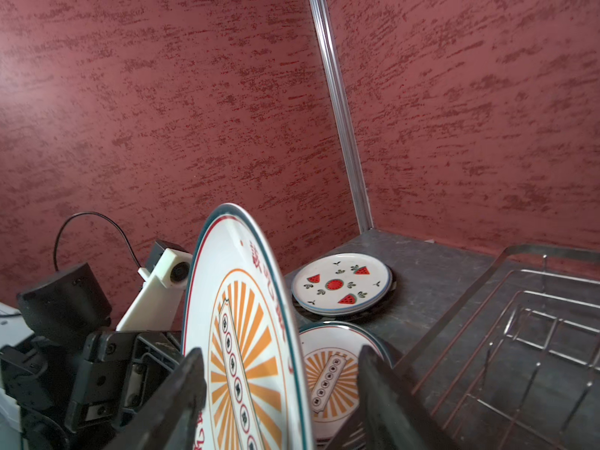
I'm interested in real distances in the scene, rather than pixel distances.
### Say how far pixel (316, 301) is from pixel (506, 341).
Pixel (316, 301) and pixel (506, 341) sit about 0.289 m from each other.

### Identify the one closer to the camera: pixel (506, 341) or pixel (571, 185).
In the depth comparison of pixel (506, 341) and pixel (571, 185), the closer one is pixel (506, 341).

### Tell me the distance from the viewpoint to pixel (180, 387).
In camera coordinates, pixel (180, 387) has a depth of 0.074 m.

### how far away is pixel (427, 284) from the camera in this shot
The z-distance from the camera to pixel (427, 284) is 0.537 m.

### What is the direct line distance between pixel (438, 87) and pixel (180, 387)?
A straight line from pixel (438, 87) to pixel (180, 387) would be 0.658 m long.

### From the camera, how far is pixel (438, 87)?
In camera coordinates, pixel (438, 87) has a depth of 0.553 m.

### Quick one: depth of pixel (316, 301)?
Looking through the camera, pixel (316, 301) is about 0.522 m away.

